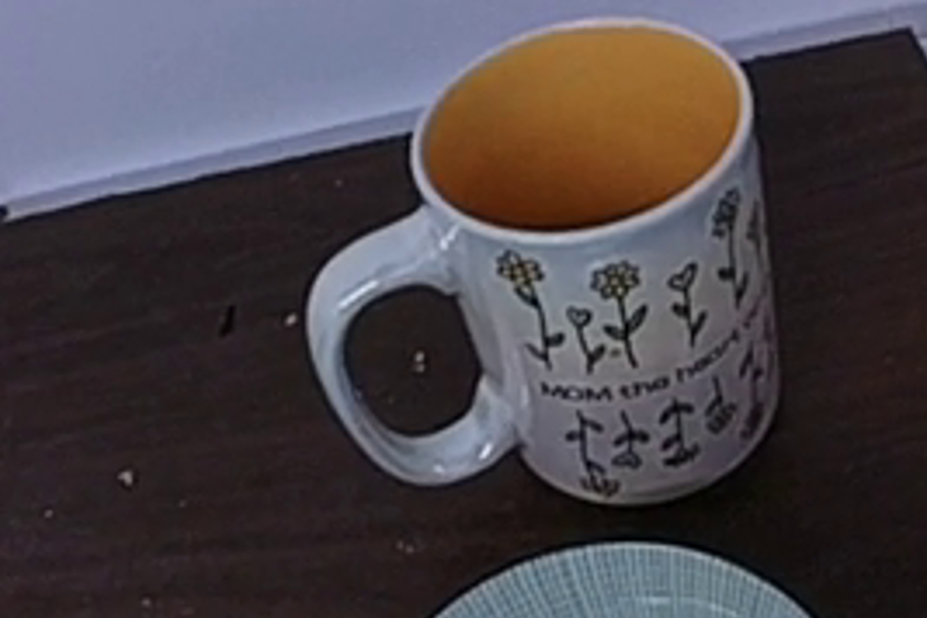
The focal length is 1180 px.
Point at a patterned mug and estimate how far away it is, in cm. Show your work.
Location: (612, 328)
Edges: (313, 291), (766, 248)
Size in the image = √((766 - 313)² + (291 - 248)²) = 455 px
Actual size ≈ 11.5 cm
Depth = focal length · actual size / size in the image = 1180 · 11.5 / 455 = 29.8 cm
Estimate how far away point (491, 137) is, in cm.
31.9
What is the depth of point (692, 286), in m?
0.28
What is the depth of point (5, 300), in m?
0.47
